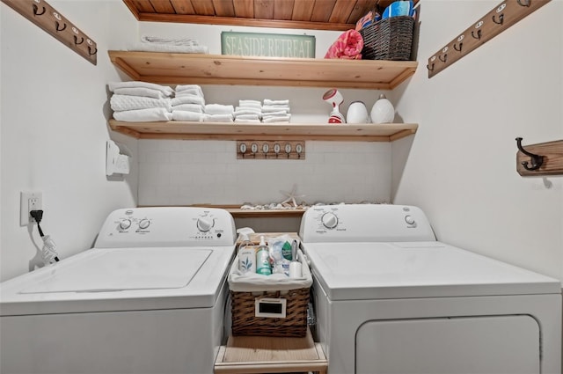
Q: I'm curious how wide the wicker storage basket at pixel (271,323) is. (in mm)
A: About 267mm.
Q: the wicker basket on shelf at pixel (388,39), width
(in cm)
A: About 29.7cm.
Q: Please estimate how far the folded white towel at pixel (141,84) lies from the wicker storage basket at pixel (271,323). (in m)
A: About 1.263m.
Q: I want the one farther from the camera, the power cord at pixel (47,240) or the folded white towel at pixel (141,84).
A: The folded white towel.
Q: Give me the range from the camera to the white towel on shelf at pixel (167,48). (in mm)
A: About 1621mm.
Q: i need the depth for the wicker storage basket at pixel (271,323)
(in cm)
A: About 110.7cm.
